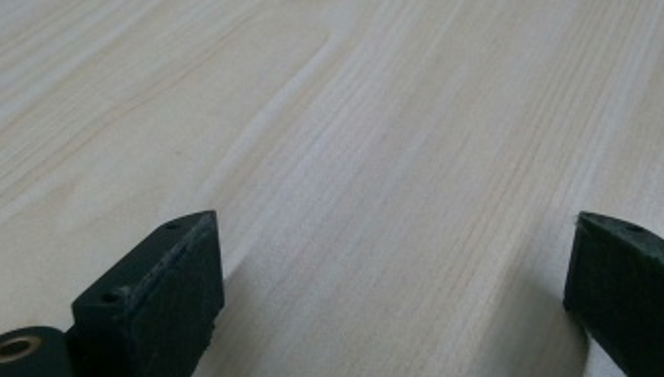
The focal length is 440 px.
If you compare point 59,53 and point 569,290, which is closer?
point 569,290

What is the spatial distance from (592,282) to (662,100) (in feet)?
0.273

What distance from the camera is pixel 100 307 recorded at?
60 mm

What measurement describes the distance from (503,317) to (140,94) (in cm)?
12.0

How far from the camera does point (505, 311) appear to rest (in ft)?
0.323

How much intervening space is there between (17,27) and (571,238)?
0.186 m

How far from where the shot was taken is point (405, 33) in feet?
0.484

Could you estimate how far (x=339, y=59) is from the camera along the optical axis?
142mm

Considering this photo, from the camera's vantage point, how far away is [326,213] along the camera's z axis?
0.114 meters

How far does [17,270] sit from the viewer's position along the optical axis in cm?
11.0

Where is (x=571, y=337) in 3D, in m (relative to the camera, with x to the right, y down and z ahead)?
(0.054, 0.034, 0.095)

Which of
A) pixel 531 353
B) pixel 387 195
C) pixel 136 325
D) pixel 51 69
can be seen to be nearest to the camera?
pixel 136 325

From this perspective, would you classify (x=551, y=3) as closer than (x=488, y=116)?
No

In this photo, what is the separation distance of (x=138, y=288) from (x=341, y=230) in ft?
0.185

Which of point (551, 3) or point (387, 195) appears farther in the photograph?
point (551, 3)

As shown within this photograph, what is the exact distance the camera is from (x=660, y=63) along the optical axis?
0.446 feet

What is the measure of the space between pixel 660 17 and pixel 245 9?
0.471 feet

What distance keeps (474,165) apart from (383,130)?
27 mm

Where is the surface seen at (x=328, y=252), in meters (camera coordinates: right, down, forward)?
(-0.001, 0.016, 0.108)

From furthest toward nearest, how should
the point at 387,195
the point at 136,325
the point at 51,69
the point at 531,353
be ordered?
the point at 51,69
the point at 387,195
the point at 531,353
the point at 136,325

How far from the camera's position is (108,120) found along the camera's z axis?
133 mm

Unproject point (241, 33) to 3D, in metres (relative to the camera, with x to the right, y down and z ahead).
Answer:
(-0.030, -0.051, 0.150)

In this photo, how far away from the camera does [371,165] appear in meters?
0.121
